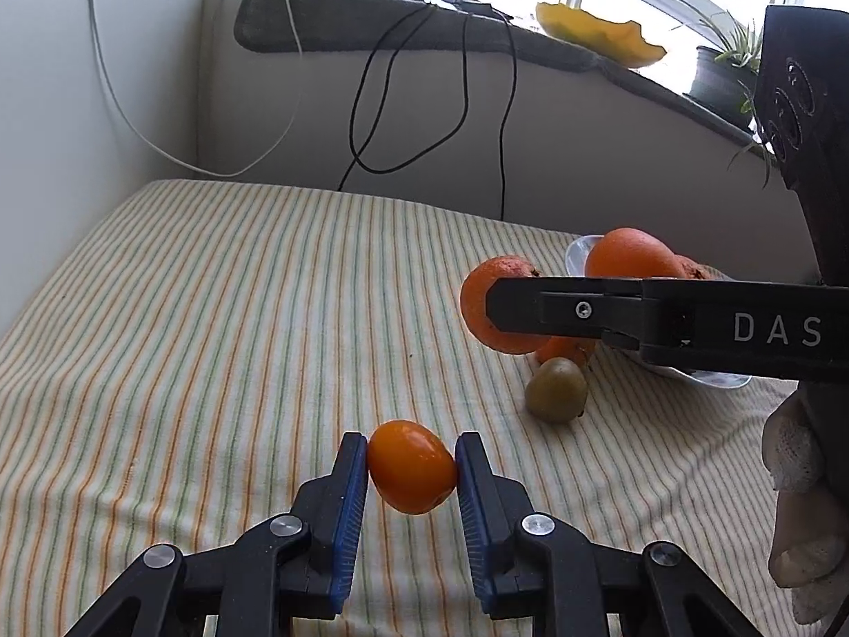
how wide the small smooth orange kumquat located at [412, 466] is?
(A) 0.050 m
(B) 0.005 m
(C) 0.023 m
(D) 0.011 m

(C) 0.023 m

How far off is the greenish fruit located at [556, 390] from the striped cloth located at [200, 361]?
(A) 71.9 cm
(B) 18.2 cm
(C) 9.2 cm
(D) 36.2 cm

(B) 18.2 cm

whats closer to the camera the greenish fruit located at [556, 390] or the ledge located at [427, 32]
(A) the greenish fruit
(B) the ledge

(A) the greenish fruit

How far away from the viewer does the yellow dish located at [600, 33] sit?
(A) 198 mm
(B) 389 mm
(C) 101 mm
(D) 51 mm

(B) 389 mm

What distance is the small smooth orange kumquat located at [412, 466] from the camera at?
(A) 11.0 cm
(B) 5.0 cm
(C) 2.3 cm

(A) 11.0 cm

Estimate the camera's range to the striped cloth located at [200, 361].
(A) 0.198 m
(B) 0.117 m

(A) 0.198 m

